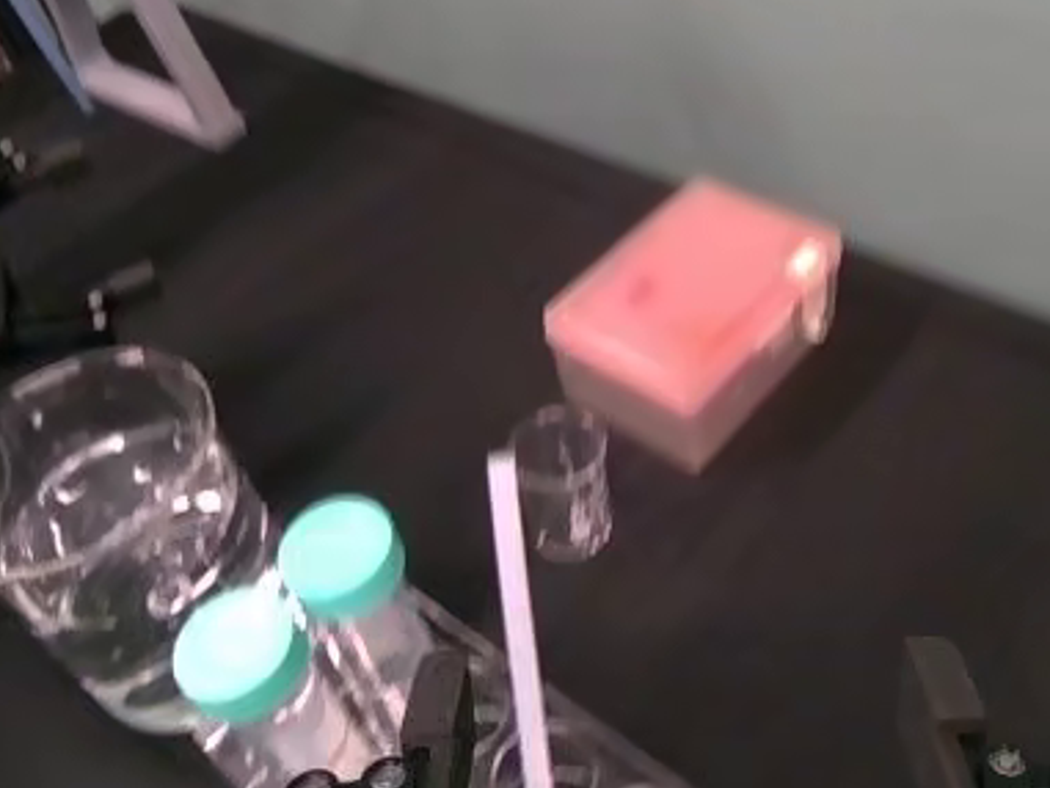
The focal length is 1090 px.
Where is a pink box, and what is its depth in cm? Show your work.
Pixel: (673, 337)
Endpoints: (624, 241), (776, 385)
Size in the image = √((776 - 624)² + (385 - 241)²) = 209 px
Actual size ≈ 9.5 cm
Distance = focal length · actual size / size in the image = 1090 · 9.5 / 209 = 49.5 cm
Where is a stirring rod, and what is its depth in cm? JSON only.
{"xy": [500, 472], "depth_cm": 26.8}
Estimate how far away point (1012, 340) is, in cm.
50.4
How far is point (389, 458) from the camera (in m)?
0.498
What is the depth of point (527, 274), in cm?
57.9
